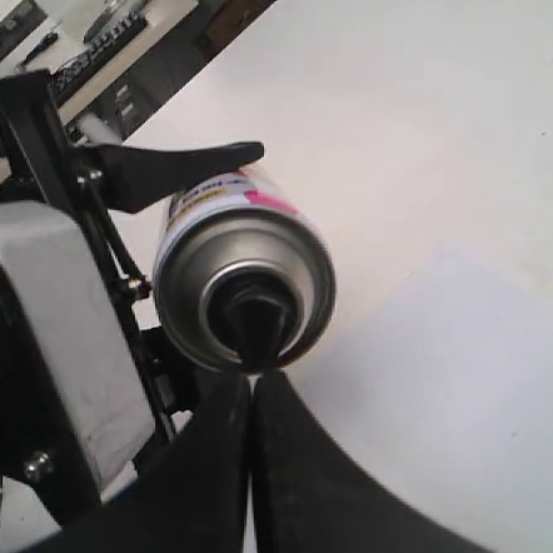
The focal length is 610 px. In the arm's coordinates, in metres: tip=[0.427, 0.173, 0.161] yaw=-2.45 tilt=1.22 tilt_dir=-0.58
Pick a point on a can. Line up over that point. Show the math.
Can: at (244, 282)
Going straight down, the gripper lands: below the image
Error right in the image ≈ -0.010 m
Error up in the image ≈ 0.057 m
Image right, in the arm's axes = (cos(yaw), sin(yaw)) = (cos(-2.45), sin(-2.45)) = (-0.770, -0.638)
Image up, in the arm's axes = (-sin(yaw), cos(yaw)) = (0.638, -0.770)
Move = error right × image right + error up × image up = -0.010 × (-0.770, -0.638) + 0.057 × (0.638, -0.770) = (0.044, -0.038) m
Target = tip + move = (0.427, 0.173) + (0.044, -0.038) = (0.471, 0.135) m
Length of the move = √(0.044² + (-0.038)²) = 0.058 m
Lined up before the move (within 0.02 m)? 0.058 ≥ 0.02, so no
